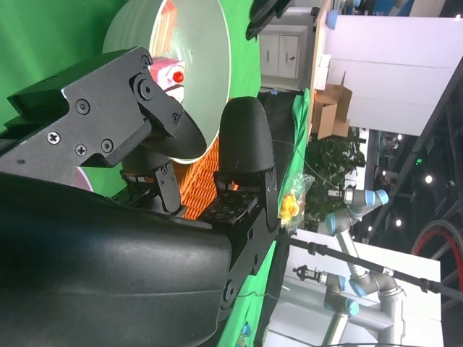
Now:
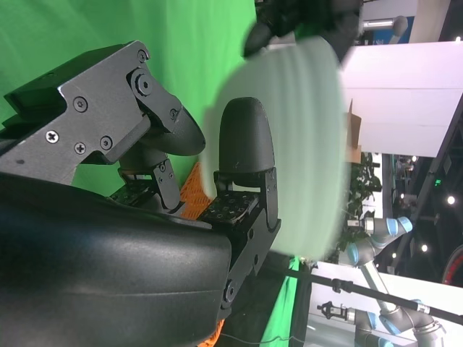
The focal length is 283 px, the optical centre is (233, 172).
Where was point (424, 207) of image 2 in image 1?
[403, 185]
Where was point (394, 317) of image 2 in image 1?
[362, 281]
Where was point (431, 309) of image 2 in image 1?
[395, 272]
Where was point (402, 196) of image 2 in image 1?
[384, 173]
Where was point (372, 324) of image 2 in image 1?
[341, 287]
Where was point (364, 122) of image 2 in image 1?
[355, 96]
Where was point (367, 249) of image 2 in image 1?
[344, 218]
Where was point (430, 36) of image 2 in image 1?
[431, 11]
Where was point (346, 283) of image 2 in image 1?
[321, 247]
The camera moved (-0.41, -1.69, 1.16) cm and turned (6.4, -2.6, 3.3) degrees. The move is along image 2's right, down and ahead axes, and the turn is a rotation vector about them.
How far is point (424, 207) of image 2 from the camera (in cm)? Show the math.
In image 1: (403, 185)
Lens distortion: small
Without the rotation = (403, 185) rotated by (-6.4, 2.6, -3.3) degrees = (424, 207)
Disparity in x = 424 - 424 = 0 px, too small to triangulate
Depth ≈ 493.2 cm
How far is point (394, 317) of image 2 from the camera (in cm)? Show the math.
In image 1: (362, 281)
Lens distortion: small
Without the rotation = (362, 281) rotated by (-6.4, 2.6, -3.3) degrees = (392, 313)
Disparity in y = 313 - 317 = -4 px, too small to triangulate
Depth ≈ 144.2 cm
